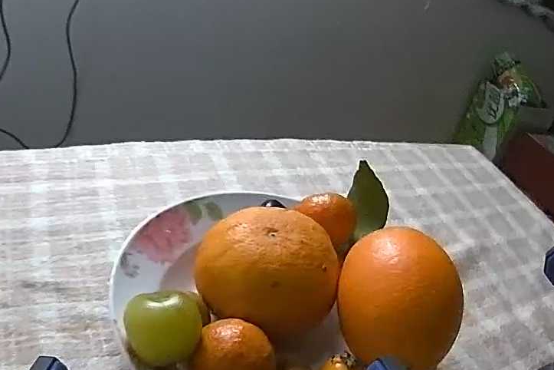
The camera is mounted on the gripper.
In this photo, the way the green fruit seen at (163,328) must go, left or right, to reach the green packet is right.
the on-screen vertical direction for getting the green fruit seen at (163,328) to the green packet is up
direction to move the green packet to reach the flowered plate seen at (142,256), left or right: left
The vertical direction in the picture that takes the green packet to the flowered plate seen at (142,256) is down.
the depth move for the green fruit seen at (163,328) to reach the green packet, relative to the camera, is farther
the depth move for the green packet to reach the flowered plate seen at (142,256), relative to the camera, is closer
